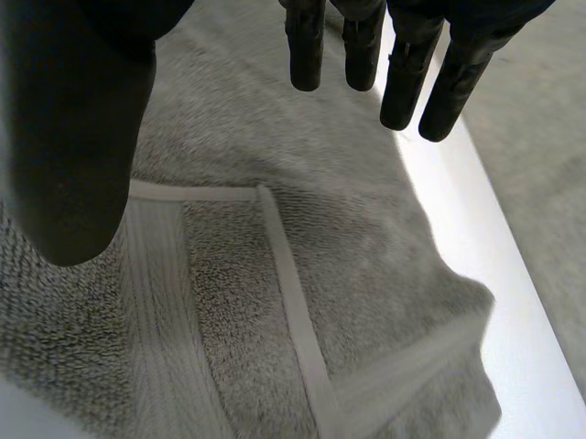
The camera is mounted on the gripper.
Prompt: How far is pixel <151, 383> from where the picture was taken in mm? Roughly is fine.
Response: 159 mm

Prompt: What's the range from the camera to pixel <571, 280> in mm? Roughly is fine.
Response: 511 mm

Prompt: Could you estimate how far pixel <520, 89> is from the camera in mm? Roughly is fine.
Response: 603 mm

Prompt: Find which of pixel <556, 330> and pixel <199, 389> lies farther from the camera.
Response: Pixel <556, 330>

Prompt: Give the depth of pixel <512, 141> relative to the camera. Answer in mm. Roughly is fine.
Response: 601 mm

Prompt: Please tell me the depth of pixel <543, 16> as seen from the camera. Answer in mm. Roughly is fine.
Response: 594 mm

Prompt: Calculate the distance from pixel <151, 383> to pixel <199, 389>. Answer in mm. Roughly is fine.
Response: 23 mm

